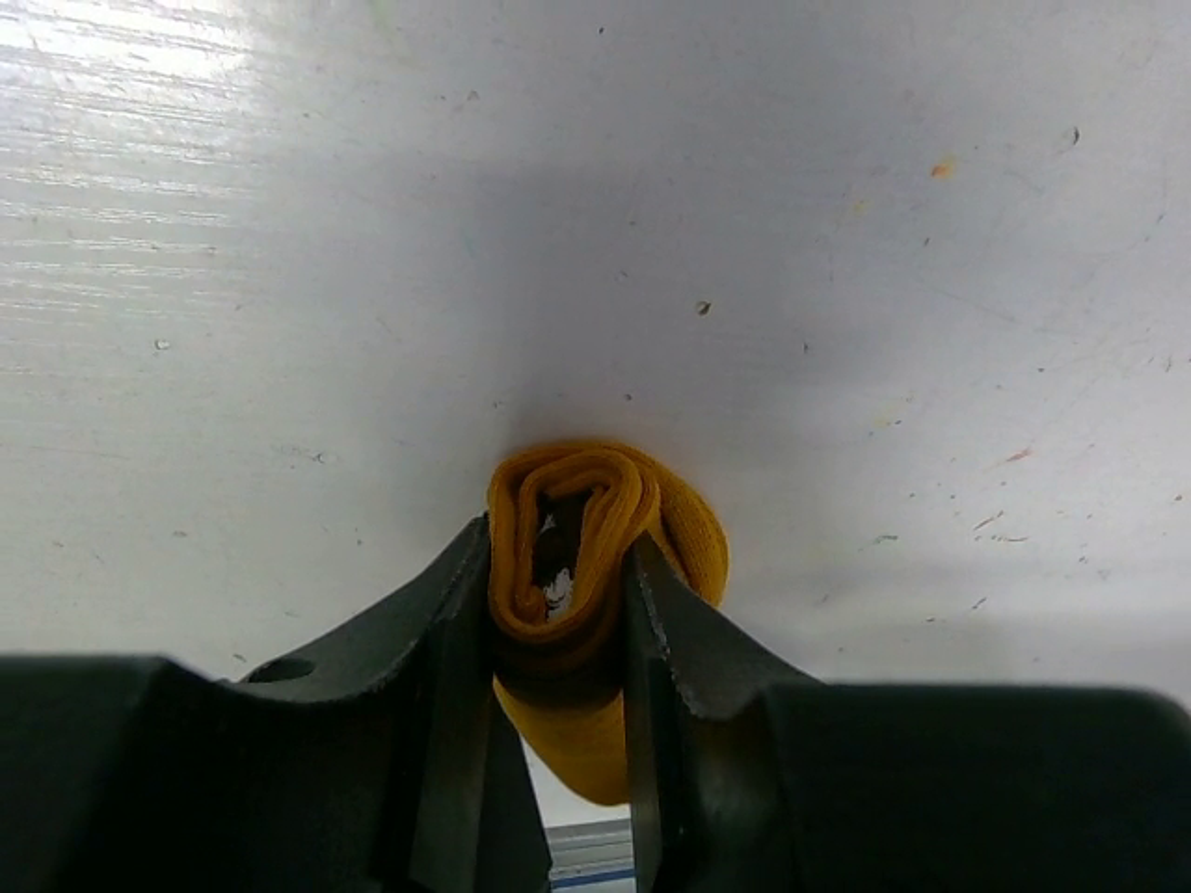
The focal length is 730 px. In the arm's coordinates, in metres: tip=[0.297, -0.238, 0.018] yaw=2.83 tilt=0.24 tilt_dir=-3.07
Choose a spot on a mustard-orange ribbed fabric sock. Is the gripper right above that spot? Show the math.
Mustard-orange ribbed fabric sock: at (568, 724)
Going straight down, the gripper lands at: (563, 537)
Gap right in the picture ≈ -0.006 m
Gap up in the picture ≈ -0.022 m
Picture right, in the arm's axes = (cos(yaw), sin(yaw)) = (cos(2.83), sin(2.83)) = (-0.952, 0.307)
Picture up, in the arm's axes = (-sin(yaw), cos(yaw)) = (-0.307, -0.952)
Move = gap right * picture right + gap up * picture up = -0.006 * (-0.952, 0.307) + (-0.022) * (-0.307, -0.952) = (0.012, 0.019) m
Goal = tip + move = (0.297, -0.238) + (0.012, 0.019) = (0.309, -0.219) m
Distance to move = sqrt(0.012^2 + 0.019^2) = 0.022 m
Lined up (within 0.02 m)? 0.022 >= 0.02, so no
